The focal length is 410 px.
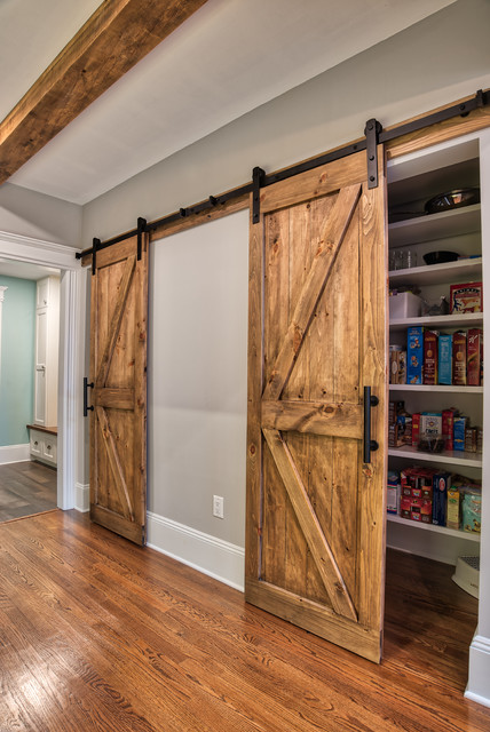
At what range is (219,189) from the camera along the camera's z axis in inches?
97.2

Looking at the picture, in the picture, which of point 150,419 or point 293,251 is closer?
point 293,251

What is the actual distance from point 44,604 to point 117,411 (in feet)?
4.46

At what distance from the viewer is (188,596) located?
222 cm

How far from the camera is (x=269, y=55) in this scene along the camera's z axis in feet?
6.34

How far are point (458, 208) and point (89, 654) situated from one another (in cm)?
286

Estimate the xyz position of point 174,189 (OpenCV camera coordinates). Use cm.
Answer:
(-48, -120, 278)

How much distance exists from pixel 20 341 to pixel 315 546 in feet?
16.7

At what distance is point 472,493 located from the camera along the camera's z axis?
2246 mm

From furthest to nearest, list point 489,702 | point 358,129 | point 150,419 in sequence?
point 150,419 > point 358,129 > point 489,702

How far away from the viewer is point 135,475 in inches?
116

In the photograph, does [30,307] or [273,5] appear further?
[30,307]

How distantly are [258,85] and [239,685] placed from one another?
2756 mm

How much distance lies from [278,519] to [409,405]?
1.35m

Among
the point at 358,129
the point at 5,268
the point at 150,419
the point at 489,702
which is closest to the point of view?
the point at 489,702

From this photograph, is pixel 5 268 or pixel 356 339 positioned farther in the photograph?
pixel 5 268

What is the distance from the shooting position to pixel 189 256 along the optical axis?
8.71ft

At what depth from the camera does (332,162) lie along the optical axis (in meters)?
1.90

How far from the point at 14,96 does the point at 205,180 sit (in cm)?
114

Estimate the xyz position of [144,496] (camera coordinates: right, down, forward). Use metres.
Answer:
(-0.70, 0.92, 2.88)

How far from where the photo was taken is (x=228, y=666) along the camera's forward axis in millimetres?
1698

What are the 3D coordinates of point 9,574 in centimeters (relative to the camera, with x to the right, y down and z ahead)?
(-140, 125, 244)

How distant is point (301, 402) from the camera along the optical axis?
1985 mm
